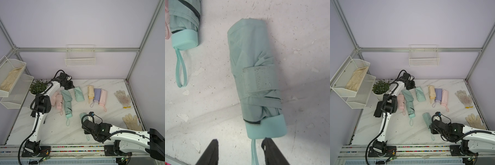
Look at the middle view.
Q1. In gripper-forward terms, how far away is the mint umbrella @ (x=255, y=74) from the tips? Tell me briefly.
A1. The mint umbrella @ (x=255, y=74) is 74 millimeters ahead.

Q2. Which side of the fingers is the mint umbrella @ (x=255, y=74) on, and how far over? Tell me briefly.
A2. 19 millimeters to the right, roughly.

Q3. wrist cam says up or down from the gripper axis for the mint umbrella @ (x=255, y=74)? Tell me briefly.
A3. Move up in the image.

